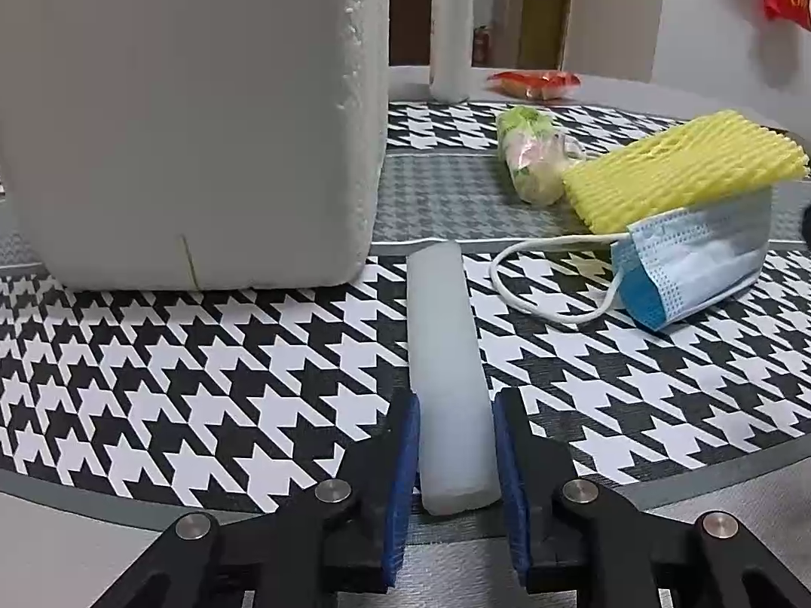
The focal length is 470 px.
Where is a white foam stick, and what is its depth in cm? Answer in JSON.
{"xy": [458, 470], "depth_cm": 11.1}
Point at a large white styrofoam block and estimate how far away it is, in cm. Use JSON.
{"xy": [182, 45], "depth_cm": 11.2}
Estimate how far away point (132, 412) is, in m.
0.123
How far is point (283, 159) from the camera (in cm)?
14.2
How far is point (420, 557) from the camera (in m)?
0.099
